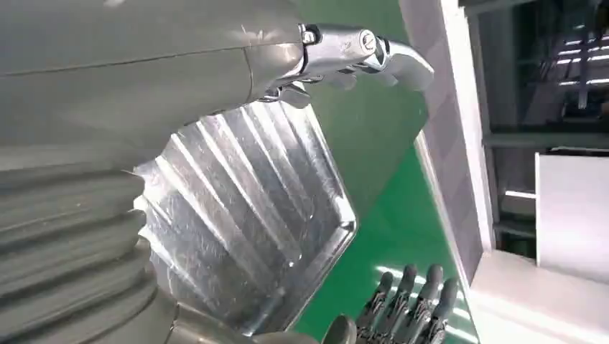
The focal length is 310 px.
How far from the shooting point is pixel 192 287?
0.245 metres

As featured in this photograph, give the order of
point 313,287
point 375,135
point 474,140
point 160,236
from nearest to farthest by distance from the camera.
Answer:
point 160,236
point 313,287
point 375,135
point 474,140

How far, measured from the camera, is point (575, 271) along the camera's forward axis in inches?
83.36

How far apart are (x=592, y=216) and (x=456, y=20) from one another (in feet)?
4.964

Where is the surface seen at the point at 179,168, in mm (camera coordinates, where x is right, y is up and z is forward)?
(-99, 4, 235)

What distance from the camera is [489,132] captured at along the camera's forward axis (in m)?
2.346

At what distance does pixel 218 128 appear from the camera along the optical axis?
25.8cm

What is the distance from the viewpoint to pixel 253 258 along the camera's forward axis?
29.0cm

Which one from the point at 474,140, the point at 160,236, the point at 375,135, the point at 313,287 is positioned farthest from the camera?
the point at 474,140

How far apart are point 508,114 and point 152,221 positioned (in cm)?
291.1

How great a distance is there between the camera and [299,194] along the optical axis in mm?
328

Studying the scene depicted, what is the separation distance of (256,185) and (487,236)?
9.291 ft

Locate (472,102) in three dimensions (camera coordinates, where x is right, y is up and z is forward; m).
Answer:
(1.178, 0.514, 2.219)

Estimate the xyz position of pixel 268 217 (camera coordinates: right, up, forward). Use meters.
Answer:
(-0.040, -0.044, 0.301)

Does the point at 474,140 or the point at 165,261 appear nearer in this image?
the point at 165,261

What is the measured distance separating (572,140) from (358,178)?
6.889 ft

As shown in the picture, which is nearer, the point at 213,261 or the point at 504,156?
the point at 213,261

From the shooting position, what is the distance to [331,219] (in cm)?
36.2

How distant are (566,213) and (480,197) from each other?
1.927ft

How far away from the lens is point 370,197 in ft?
1.747

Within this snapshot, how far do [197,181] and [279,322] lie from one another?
6.31 inches

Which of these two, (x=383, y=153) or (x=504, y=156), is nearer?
(x=383, y=153)

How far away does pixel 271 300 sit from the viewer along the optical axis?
30.5cm
